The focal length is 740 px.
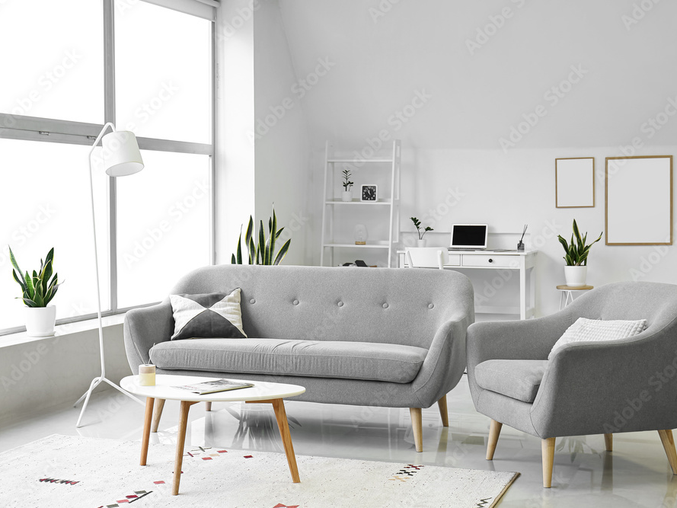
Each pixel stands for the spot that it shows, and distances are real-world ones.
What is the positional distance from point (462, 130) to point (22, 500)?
5238 mm

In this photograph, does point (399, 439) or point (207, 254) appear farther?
point (207, 254)

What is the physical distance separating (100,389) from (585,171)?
4.57 meters

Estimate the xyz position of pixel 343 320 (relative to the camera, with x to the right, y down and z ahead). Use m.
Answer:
(0.03, 0.36, 3.99)

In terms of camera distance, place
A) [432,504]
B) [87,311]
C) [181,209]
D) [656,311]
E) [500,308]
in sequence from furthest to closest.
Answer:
1. [500,308]
2. [181,209]
3. [87,311]
4. [656,311]
5. [432,504]

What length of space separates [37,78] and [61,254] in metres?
1.09

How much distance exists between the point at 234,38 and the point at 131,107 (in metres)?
1.25

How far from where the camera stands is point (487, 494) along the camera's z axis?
2734 mm

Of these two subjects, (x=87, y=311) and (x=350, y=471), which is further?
(x=87, y=311)

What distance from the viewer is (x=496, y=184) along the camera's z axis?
6.97 metres

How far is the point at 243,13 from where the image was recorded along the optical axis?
6.04 metres

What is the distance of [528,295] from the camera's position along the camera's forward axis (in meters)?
6.94

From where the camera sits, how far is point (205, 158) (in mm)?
6166

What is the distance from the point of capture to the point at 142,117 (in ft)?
17.7

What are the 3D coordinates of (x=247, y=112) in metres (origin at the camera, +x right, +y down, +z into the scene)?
(-0.76, -1.17, 6.11)

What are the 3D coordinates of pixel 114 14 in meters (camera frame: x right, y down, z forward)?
(-1.55, -1.66, 5.10)

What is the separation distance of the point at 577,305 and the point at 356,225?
157 inches

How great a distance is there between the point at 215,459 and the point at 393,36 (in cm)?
432

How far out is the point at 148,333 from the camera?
3.84 m

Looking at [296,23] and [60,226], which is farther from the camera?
[296,23]

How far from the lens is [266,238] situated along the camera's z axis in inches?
253

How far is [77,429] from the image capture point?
374cm

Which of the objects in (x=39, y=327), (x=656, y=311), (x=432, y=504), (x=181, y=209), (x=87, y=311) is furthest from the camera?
(x=181, y=209)
